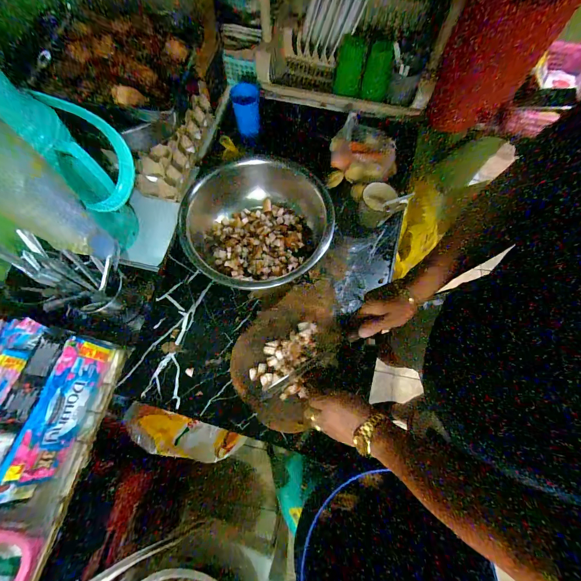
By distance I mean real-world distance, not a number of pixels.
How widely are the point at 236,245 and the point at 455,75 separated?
677mm

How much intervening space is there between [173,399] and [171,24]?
778mm

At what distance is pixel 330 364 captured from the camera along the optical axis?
0.635 meters

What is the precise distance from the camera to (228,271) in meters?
0.746

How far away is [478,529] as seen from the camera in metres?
0.348

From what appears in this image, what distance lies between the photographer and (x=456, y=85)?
0.755 meters

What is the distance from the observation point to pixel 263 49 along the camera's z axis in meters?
0.806

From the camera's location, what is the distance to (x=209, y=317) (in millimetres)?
722

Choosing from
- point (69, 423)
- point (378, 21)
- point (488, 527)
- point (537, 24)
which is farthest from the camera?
point (378, 21)

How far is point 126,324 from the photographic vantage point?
65.1cm

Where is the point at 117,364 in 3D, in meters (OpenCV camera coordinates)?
(-0.355, 0.152, 0.623)

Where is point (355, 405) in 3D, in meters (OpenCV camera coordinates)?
(0.115, 0.202, 0.533)

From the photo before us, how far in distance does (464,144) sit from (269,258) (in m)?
0.659

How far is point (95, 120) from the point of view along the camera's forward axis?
0.513 m

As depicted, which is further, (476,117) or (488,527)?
(476,117)

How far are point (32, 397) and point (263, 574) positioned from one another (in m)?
0.729

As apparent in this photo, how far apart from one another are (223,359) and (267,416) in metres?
0.174

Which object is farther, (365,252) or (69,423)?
(365,252)

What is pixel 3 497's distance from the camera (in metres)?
0.497

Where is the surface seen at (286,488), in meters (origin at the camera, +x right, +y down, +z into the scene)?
(-0.011, 0.534, 0.820)

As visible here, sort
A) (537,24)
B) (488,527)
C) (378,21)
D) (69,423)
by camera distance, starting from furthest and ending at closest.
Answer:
(378,21)
(537,24)
(69,423)
(488,527)

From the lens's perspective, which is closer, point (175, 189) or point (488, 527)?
point (488, 527)

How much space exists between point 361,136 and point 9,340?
0.906m
